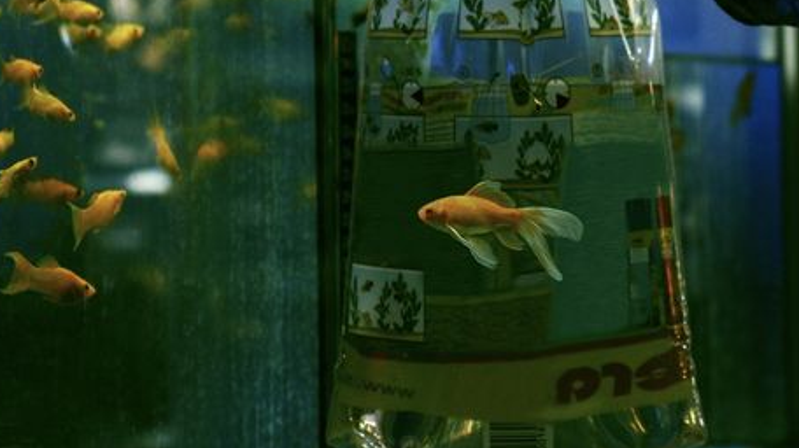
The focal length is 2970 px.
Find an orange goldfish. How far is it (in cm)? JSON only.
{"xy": [498, 224], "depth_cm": 103.1}
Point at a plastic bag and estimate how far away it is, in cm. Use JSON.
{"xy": [510, 216], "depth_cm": 103.1}
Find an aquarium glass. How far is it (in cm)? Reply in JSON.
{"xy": [97, 158], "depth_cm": 114.1}
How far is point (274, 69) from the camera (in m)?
1.25
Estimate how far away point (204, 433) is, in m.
1.21
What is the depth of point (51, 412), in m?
1.12
